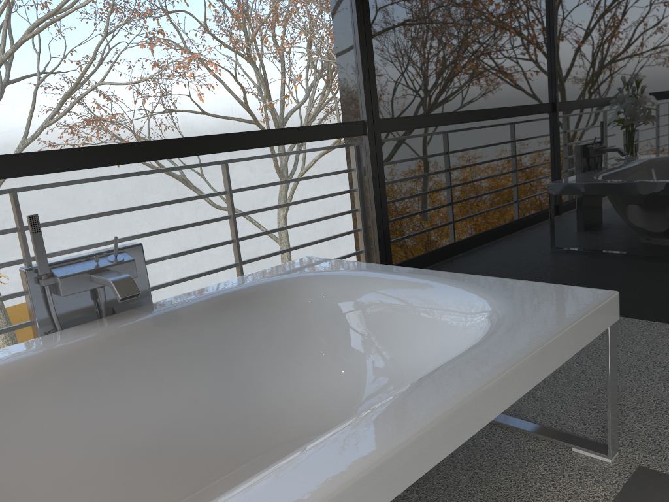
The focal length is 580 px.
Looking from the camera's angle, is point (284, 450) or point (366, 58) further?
point (366, 58)

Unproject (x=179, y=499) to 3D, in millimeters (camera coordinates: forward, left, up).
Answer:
(1694, 452, -742)

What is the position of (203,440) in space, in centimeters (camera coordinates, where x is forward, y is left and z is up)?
(185, 42, -62)

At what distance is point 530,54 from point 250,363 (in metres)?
2.04

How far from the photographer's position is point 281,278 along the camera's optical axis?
2.23 metres

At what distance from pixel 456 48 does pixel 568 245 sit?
1211 mm

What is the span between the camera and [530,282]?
1824 millimetres

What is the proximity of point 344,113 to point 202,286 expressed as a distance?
4.13 m

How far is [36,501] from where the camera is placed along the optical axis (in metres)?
1.53

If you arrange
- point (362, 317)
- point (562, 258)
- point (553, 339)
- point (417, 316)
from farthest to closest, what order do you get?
point (562, 258) → point (362, 317) → point (417, 316) → point (553, 339)

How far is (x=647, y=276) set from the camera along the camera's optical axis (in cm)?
271

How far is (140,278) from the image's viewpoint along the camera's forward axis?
209 cm

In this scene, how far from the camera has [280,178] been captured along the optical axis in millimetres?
17866

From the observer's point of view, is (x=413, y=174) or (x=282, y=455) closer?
(x=282, y=455)

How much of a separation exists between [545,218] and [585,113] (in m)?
0.56

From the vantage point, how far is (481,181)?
322 cm

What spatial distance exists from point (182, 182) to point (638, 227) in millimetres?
15632

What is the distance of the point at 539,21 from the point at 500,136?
59 centimetres

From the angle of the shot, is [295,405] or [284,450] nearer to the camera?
[284,450]

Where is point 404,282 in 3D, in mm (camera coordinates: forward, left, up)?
(2036, -245, -129)

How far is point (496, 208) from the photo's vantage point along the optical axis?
125 inches

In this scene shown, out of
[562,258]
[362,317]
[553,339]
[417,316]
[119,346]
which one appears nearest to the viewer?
[553,339]

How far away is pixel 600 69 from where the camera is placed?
8.73ft
